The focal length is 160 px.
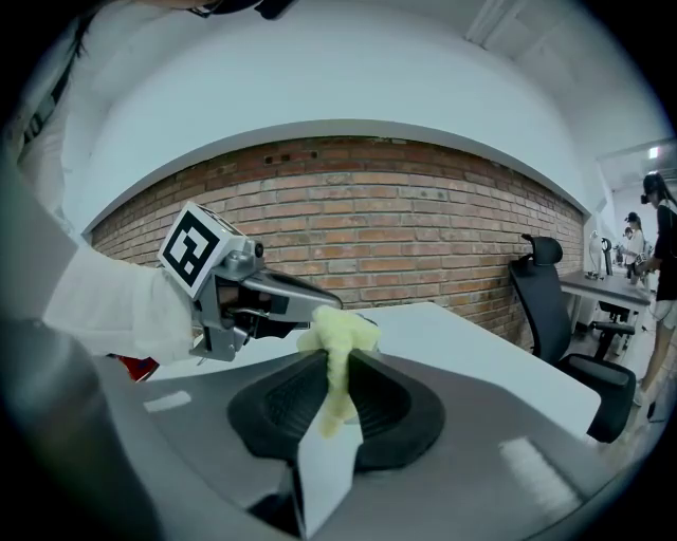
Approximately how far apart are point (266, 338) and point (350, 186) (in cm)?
60.4

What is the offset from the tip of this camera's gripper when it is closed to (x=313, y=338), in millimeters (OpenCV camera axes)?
(-11, -3, 6)

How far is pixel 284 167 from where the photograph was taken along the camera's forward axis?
576mm

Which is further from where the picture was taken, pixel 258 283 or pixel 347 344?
pixel 258 283

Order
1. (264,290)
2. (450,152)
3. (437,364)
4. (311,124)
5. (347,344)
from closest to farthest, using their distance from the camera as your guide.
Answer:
1. (347,344)
2. (264,290)
3. (437,364)
4. (311,124)
5. (450,152)

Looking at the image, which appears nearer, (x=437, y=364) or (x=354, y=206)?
(x=437, y=364)

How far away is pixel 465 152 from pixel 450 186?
0.826 ft

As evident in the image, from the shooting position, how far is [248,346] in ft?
1.157

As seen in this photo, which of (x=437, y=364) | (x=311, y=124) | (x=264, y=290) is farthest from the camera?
(x=311, y=124)

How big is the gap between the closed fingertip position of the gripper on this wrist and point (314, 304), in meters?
0.056

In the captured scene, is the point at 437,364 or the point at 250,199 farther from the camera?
the point at 250,199

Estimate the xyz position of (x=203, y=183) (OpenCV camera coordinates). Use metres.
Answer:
(-0.638, -0.420, 0.574)

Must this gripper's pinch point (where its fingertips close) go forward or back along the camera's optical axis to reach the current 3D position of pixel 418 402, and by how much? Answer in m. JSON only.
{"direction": "back", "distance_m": 0.063}

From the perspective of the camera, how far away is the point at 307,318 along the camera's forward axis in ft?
0.515

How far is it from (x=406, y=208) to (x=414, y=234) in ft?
0.355

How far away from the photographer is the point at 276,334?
0.203 metres

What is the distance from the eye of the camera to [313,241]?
2.008 feet

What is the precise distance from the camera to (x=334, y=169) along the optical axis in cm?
58.0

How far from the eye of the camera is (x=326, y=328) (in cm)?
10.8

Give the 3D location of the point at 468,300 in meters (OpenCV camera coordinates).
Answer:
(0.636, 0.144, 0.650)

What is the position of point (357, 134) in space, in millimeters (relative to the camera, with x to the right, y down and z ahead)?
(76, -537, 516)

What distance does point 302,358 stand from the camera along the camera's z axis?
0.308ft

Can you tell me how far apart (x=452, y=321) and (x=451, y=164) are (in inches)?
27.49

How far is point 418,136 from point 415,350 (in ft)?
2.490

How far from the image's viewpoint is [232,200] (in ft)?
1.931

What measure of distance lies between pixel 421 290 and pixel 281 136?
843mm

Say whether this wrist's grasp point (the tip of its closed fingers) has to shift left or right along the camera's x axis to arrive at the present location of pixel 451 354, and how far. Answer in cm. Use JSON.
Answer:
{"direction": "right", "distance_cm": 24.5}
